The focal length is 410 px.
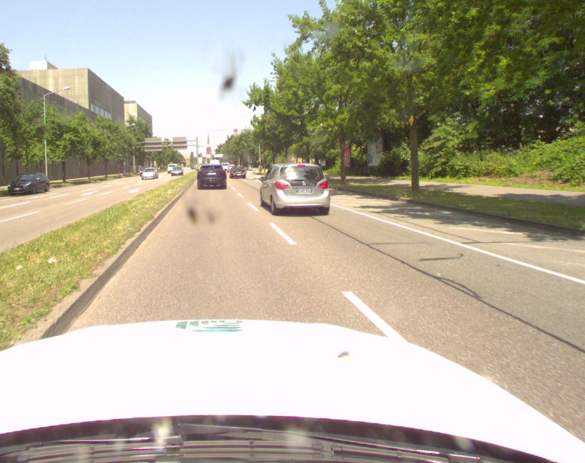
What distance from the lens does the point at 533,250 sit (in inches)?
324

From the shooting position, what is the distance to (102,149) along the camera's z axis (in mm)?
51465

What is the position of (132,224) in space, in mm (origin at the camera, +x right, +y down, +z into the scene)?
(-3522, -96, 8721)

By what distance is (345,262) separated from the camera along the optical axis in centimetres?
691

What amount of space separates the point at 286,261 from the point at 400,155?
2800 centimetres

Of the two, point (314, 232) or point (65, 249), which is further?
point (314, 232)

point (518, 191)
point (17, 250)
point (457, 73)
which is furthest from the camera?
point (518, 191)

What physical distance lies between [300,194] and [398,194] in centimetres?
790

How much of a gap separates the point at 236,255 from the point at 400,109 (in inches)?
494

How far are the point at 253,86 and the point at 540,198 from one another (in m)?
29.0

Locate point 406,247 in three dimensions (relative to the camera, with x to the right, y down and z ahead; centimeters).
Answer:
(193, 24, 815)

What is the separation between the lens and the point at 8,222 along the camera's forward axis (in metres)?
11.0

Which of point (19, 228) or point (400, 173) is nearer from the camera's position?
point (19, 228)

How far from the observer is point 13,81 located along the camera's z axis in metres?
22.7

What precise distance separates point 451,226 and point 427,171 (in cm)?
2039

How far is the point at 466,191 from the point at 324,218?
9811 mm

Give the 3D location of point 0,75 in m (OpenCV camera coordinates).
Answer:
(-18.15, -9.36, 21.71)

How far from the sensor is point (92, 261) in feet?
18.2

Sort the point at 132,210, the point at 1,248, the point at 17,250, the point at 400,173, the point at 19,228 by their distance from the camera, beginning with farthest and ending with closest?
the point at 400,173, the point at 132,210, the point at 19,228, the point at 1,248, the point at 17,250

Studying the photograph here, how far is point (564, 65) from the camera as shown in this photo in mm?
28694

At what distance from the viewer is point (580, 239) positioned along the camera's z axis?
9.46 m

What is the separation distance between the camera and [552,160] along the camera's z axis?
2216 cm

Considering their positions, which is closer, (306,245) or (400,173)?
(306,245)
